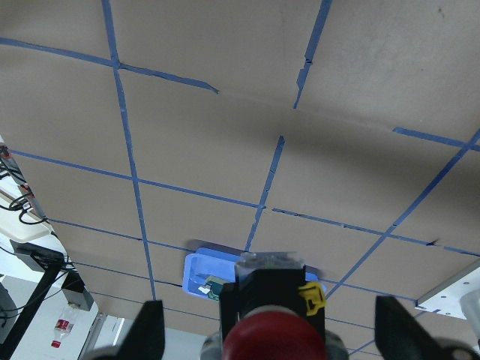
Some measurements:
gap between jaw tips and the red cap at x=277, y=335, in m?
From the end effector fingertips to the red cap at x=277, y=335 it is 0.035 m.

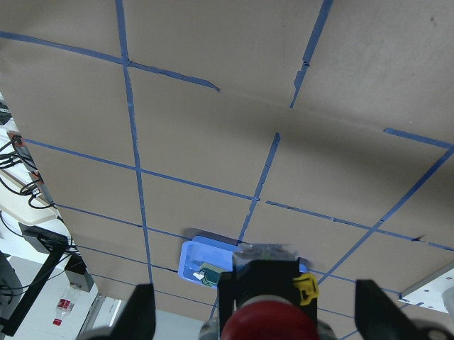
gap between jaw tips and the red cap at x=265, y=320, in m?
From the end effector fingertips to the red cap at x=265, y=320 it is 0.036 m.

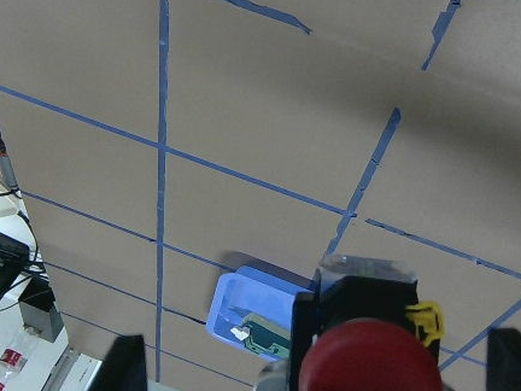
gap between jaw tips and the red cap at x=369, y=377, in m?
From the end effector fingertips to the red cap at x=369, y=377 it is 0.018 m.

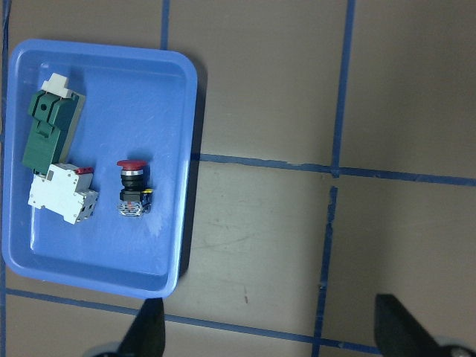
gap between jaw tips and the red cap at x=129, y=165, in m?
From the end effector fingertips to the red cap at x=129, y=165 it is 0.346 m.

